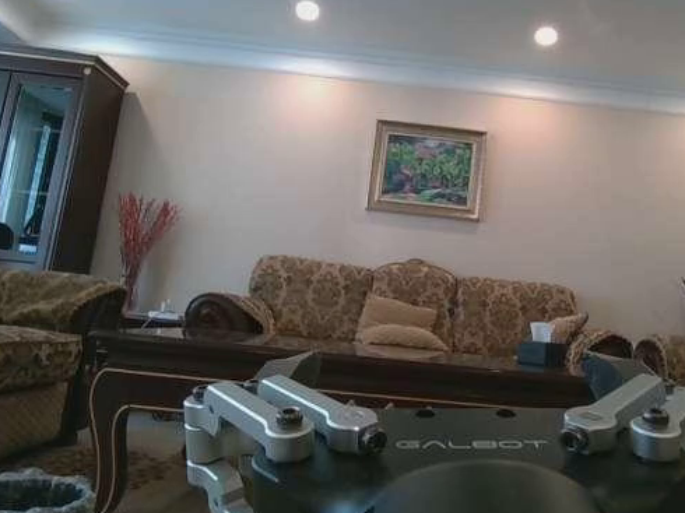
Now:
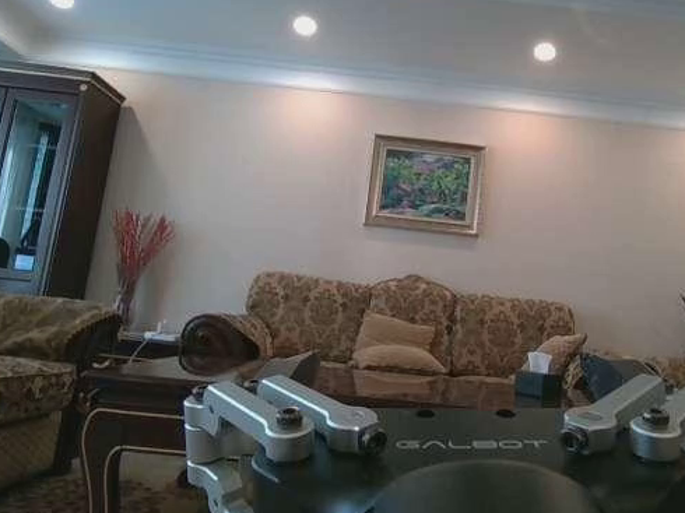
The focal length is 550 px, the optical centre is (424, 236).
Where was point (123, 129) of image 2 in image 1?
[126, 114]
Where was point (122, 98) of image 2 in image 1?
[125, 83]
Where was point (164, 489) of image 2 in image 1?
[168, 460]
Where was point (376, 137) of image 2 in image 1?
[378, 122]
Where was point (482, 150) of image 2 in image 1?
[484, 135]
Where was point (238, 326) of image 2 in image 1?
[241, 305]
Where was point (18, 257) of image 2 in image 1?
[22, 246]
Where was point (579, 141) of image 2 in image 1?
[580, 127]
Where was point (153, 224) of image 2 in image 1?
[156, 208]
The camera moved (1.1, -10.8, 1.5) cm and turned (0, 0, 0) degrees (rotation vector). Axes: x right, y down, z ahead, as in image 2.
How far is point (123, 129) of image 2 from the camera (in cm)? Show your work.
In image 1: (126, 114)
Lens distortion: small
With the camera's turn undone = (126, 114) rotated by (0, 0, 0) degrees = (126, 114)
Disparity in y = 114 − 129 = -15 px
Pixels from centre = 114 − 236 = -122 px
Depth = (focal length × move down − pixels from centre × move ahead) / disparity = (550 × (-10.8) − (-122) × 1.5) / (-15) = (-5940 − (-183)) / (-15) = -5757 / (-15) = 383.8 cm
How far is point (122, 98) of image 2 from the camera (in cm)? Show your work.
In image 1: (125, 83)
Lens distortion: small
With the camera's turn undone = (125, 83) rotated by (0, 0, 0) degrees = (125, 83)
Disparity in y = 83 − 98 = -15 px
Pixels from centre = 83 − 236 = -153 px
Depth = (focal length × move down − pixels from centre × move ahead) / disparity = (550 × (-10.8) − (-153) × 1.5) / (-15) = (-5940 − (-229.5)) / (-15) = -5710.5 / (-15) = 380.7 cm
